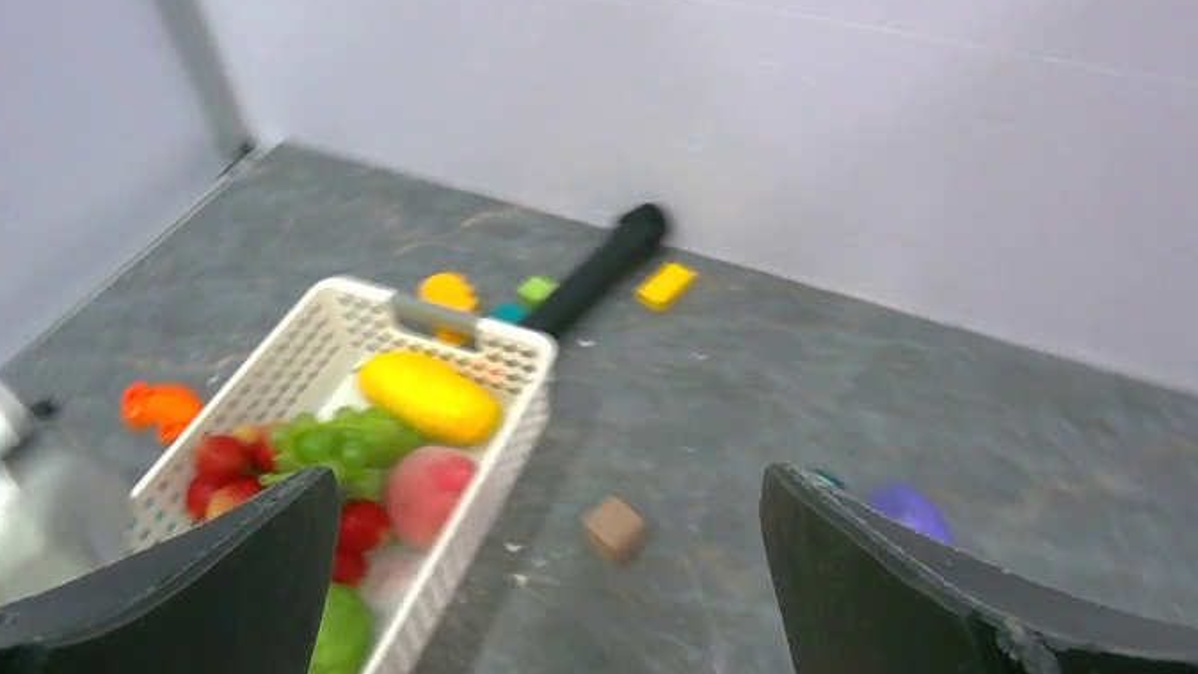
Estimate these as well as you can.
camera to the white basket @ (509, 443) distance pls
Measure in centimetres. 52 cm
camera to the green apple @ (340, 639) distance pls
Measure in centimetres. 45 cm
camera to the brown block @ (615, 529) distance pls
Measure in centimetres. 52 cm
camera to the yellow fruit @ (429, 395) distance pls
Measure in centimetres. 58 cm
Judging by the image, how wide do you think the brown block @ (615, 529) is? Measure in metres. 0.04 m
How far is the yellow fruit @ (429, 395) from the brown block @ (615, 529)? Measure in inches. 7 in
